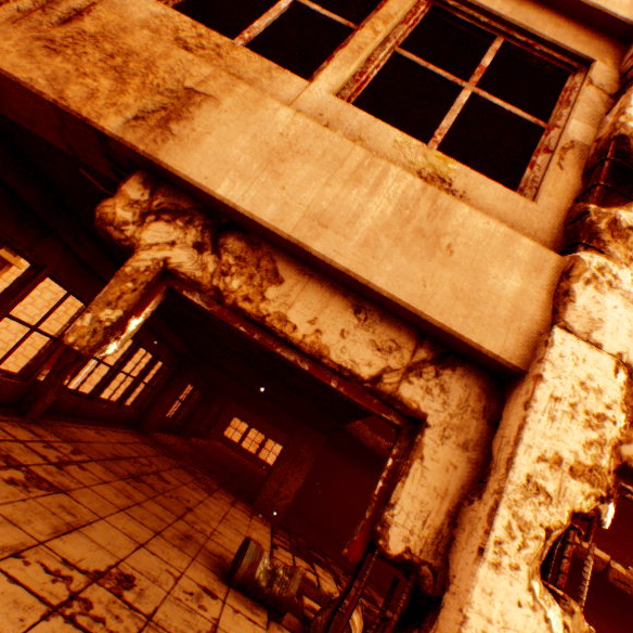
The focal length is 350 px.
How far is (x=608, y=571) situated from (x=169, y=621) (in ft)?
23.7

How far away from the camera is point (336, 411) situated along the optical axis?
20.1 ft

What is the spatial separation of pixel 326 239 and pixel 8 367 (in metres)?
56.3

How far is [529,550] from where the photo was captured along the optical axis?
45.0 inches

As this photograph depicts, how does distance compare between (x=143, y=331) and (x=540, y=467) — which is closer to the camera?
(x=540, y=467)

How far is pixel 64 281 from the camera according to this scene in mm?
5184

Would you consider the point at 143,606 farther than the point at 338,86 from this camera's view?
Yes

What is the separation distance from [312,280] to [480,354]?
2.69 ft

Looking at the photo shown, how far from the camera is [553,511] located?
3.92ft

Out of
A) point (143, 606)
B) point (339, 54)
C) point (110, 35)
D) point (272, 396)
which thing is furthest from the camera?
point (272, 396)

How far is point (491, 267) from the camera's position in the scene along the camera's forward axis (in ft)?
5.30

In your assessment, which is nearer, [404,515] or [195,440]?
[404,515]

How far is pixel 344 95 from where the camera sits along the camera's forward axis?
216 cm

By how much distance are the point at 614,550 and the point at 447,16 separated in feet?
70.7

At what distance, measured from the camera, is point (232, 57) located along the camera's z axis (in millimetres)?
2085

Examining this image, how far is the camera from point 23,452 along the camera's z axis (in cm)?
437

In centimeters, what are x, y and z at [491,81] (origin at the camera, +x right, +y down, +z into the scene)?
(179, -240, 351)

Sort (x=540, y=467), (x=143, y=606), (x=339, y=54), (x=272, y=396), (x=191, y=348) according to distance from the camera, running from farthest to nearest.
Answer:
(x=191, y=348) → (x=272, y=396) → (x=143, y=606) → (x=339, y=54) → (x=540, y=467)

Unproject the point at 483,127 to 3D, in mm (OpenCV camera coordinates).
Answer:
(1906, -2147, 3906)

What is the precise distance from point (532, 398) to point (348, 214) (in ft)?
3.60

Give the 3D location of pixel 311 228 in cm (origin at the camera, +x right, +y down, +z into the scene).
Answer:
(-2, -40, 158)

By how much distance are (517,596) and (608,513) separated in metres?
0.74

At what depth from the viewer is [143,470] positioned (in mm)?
6694
